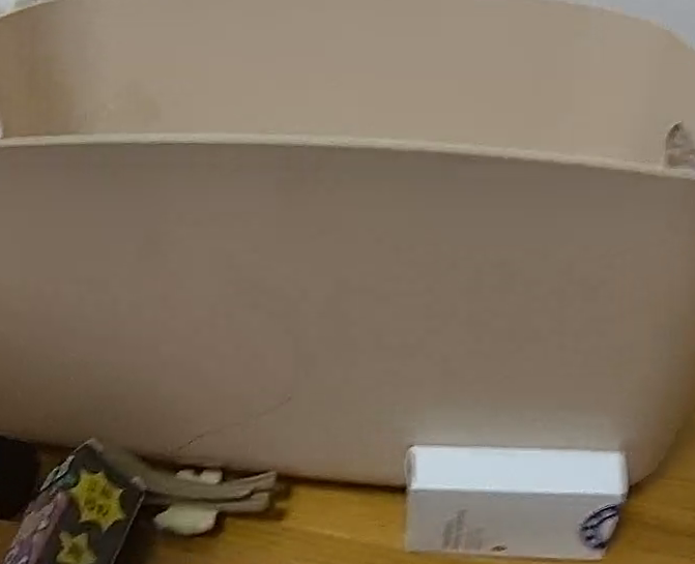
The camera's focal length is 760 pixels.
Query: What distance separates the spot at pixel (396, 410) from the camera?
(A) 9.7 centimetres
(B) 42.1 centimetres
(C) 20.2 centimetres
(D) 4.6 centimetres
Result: (C)
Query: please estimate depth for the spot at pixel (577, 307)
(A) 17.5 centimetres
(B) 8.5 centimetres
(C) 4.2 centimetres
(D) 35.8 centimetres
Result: (A)
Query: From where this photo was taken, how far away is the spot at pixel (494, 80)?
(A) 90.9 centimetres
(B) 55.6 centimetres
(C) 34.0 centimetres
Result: (C)
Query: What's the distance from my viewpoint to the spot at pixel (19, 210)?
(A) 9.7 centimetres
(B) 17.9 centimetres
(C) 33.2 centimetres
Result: (B)
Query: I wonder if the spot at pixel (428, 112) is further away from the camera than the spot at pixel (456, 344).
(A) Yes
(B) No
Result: (A)
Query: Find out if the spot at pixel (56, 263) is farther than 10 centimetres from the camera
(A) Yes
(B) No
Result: (A)
